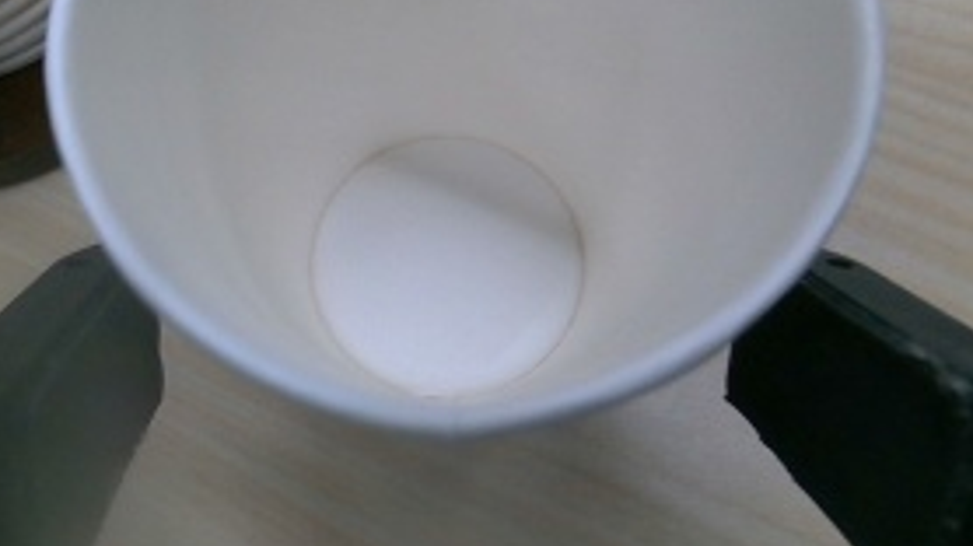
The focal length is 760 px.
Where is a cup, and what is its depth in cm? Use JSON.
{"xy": [523, 145], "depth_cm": 15.0}
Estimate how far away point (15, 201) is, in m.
0.17
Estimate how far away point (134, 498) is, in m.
0.14
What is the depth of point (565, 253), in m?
0.15
